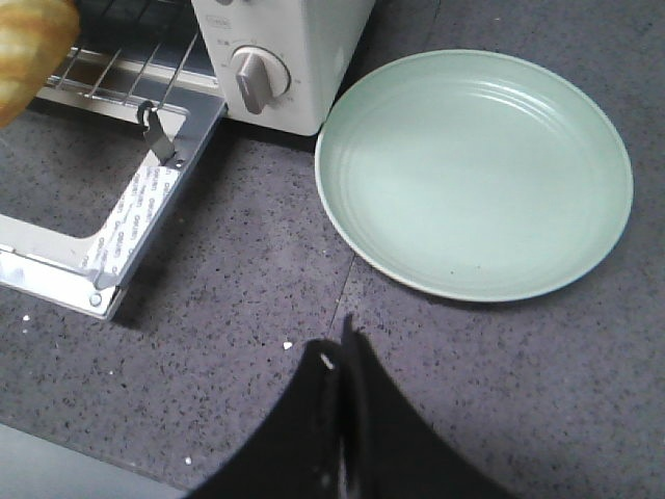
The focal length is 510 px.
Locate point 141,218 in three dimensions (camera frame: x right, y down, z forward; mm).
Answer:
(-109, -11, 300)

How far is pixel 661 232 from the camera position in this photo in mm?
328

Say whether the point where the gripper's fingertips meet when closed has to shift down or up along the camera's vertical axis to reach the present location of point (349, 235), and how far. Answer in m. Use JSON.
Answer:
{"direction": "up", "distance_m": 0.033}

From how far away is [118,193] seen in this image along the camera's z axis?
14.07 inches

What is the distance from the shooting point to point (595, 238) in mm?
305

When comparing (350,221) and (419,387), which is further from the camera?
(350,221)

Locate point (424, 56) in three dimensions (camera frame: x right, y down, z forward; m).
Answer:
(0.069, -0.131, 0.373)

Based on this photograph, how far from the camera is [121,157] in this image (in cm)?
37.3

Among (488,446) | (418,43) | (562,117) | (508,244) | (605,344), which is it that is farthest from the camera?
(418,43)

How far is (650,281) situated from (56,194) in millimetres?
390

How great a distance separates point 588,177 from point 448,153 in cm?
9.1

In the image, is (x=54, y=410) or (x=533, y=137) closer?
(x=54, y=410)

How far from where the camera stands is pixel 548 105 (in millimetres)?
362

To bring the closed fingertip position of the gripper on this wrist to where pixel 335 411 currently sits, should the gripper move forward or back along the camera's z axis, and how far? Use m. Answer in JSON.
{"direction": "back", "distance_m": 0.027}

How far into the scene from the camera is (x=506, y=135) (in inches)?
14.28

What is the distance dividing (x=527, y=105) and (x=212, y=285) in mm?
252

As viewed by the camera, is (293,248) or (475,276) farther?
(293,248)

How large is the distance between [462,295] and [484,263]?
4.4 centimetres

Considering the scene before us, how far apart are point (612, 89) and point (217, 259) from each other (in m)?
0.317

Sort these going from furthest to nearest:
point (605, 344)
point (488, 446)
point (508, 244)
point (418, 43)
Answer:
point (418, 43)
point (508, 244)
point (605, 344)
point (488, 446)

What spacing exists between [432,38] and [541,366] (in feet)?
0.892

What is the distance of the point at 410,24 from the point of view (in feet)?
1.413

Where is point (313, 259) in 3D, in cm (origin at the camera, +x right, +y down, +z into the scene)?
(-1.0, 1.4, 32.7)

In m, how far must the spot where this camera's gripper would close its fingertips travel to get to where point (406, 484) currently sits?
0.054

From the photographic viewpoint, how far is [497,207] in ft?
1.102

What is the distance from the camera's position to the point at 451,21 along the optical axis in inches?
16.94

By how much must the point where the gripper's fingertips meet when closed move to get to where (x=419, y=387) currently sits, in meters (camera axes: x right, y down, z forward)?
(0.047, 0.051, 0.169)
